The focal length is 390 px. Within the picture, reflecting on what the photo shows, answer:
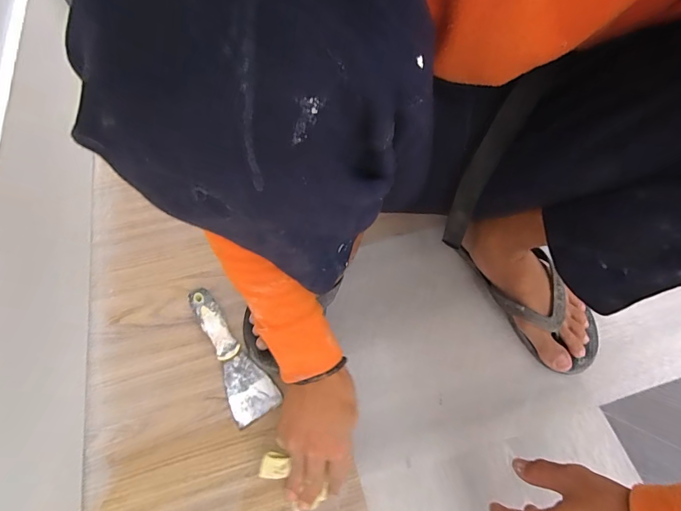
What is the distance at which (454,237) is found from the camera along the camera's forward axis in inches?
18.34

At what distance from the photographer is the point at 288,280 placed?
384 millimetres

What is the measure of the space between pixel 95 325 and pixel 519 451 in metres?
0.570

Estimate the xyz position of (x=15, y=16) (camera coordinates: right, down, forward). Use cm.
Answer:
(-45.8, -33.9, 59.0)

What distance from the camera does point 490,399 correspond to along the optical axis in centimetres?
47.9

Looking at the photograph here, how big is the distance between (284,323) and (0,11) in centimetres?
58.4

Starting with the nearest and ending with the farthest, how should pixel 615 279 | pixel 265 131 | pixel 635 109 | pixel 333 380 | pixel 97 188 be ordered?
pixel 265 131, pixel 635 109, pixel 615 279, pixel 333 380, pixel 97 188

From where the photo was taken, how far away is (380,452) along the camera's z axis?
1.497 feet

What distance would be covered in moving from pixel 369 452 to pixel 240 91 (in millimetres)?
445

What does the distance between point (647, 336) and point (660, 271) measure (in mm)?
303

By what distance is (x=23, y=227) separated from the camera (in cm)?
48.4

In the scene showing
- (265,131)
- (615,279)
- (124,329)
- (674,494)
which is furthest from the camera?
(124,329)

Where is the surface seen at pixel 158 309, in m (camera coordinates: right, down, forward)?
(-0.252, 0.076, 0.567)

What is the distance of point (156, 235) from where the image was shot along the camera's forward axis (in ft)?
2.056

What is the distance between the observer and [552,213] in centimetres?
36.0

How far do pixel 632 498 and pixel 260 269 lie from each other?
0.332 meters

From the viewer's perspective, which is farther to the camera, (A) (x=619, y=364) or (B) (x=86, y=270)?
(B) (x=86, y=270)

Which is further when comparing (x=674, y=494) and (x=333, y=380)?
(x=333, y=380)

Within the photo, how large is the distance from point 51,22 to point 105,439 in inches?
25.91

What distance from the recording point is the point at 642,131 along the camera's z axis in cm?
25.0

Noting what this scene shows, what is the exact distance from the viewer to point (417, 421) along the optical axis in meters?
0.472

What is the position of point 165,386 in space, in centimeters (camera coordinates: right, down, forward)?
(-22.1, 16.7, 51.7)

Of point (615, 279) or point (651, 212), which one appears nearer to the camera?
point (651, 212)
